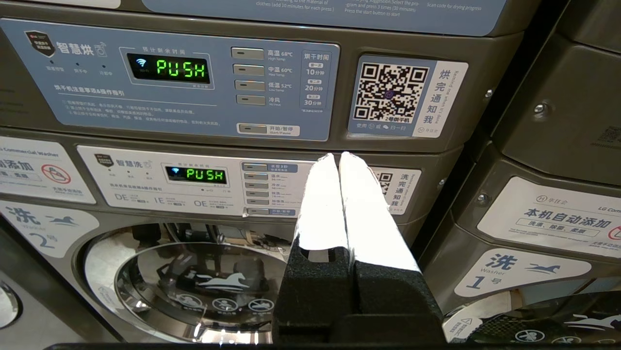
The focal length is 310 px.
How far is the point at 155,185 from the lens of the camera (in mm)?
392

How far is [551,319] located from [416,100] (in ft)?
1.891

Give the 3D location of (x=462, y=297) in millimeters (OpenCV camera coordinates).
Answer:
(262, 215, 554)

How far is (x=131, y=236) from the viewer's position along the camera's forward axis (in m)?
0.498

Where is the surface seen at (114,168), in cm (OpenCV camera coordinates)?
(-23.7, -0.7, 37.5)

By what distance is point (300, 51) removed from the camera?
271 millimetres

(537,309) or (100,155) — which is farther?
(537,309)

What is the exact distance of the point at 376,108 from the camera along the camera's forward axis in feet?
1.047

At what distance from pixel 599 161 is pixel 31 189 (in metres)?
0.680

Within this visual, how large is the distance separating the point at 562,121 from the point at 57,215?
64.5 cm

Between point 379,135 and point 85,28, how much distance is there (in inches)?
11.20

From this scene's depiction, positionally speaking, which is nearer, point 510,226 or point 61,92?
point 61,92

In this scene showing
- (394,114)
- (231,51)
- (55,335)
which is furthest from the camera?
(55,335)

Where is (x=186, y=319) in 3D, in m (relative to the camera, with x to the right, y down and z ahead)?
(-0.286, 0.326, 0.708)

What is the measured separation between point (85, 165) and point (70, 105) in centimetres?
8.8

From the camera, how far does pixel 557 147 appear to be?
13.00 inches

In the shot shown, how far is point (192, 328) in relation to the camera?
0.728 m

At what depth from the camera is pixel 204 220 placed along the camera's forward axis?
441 mm

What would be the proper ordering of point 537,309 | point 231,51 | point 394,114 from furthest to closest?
point 537,309, point 394,114, point 231,51

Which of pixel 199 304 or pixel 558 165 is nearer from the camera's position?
pixel 558 165

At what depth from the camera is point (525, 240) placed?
43.0 centimetres

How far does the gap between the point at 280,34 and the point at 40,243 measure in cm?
54.5

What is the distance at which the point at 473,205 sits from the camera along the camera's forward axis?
43.0 cm
